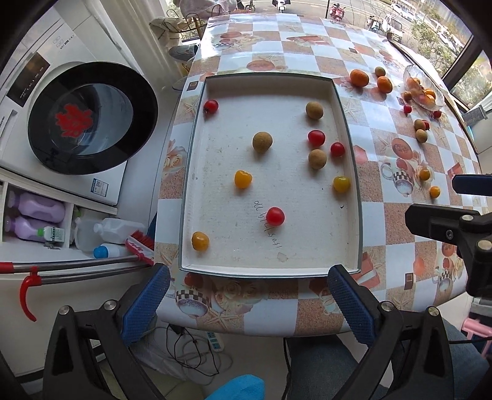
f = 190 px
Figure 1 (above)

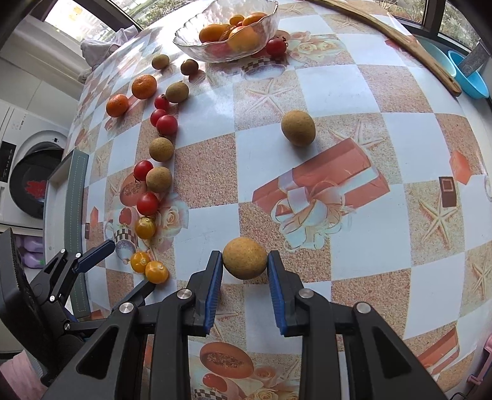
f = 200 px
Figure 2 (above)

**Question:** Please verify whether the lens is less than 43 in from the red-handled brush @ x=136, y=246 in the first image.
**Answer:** yes

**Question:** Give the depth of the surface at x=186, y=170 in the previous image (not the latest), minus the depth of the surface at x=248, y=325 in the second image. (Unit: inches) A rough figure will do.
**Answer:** 3

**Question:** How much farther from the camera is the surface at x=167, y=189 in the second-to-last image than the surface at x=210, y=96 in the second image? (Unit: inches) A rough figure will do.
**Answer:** 3

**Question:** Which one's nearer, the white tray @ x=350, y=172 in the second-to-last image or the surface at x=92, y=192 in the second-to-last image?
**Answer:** white tray @ x=350, y=172 in the second-to-last image

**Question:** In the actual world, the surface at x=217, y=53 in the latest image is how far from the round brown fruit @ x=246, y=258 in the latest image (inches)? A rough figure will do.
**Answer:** 8

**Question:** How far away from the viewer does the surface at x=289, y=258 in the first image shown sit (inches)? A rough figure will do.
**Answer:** 9

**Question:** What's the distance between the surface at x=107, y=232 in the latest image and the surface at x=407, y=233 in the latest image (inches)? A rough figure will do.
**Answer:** 12

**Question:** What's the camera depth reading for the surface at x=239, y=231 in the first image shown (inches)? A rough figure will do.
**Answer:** 9

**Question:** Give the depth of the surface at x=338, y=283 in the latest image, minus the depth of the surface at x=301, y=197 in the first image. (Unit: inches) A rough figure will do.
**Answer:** -5

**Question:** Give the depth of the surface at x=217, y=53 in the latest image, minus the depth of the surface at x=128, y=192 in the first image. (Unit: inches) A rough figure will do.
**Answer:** -28

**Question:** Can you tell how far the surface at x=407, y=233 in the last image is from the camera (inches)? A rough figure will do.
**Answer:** 4

